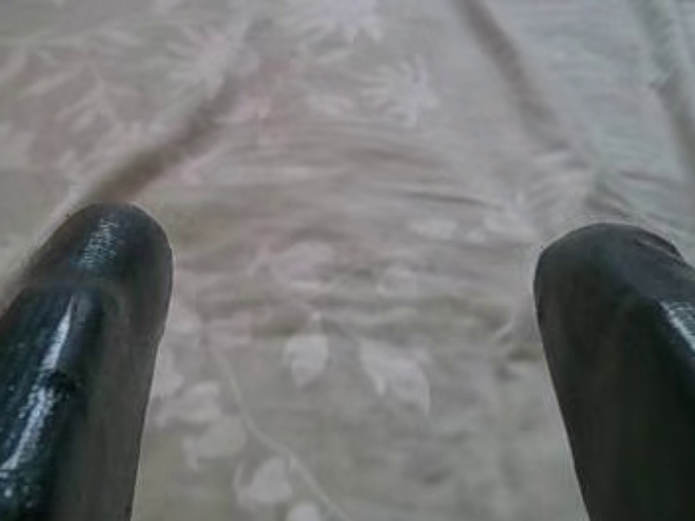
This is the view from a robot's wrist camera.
[request] Determine whether point (405, 510) or point (620, 42) is closer to the camera.
[reply] In the depth comparison of point (405, 510) and point (620, 42), the closer one is point (405, 510).
[request] Give me the range from the camera to point (557, 117). No need to be exact.
[reply] From the lens, point (557, 117) is about 49 centimetres away.
[request] I'd like the distance from the camera to point (208, 448). No need to be exact.
[reply] From where the picture was taken, point (208, 448) is about 33 centimetres away.
[request] camera to point (356, 139) distance pls
No need to be exact.
[reply] Point (356, 139) is at a depth of 46 centimetres.
[request] How much extra distance from the camera does point (620, 77) have compared with point (330, 377)? No need to be exact.
[reply] The range offset of point (620, 77) beyond point (330, 377) is 16 centimetres.
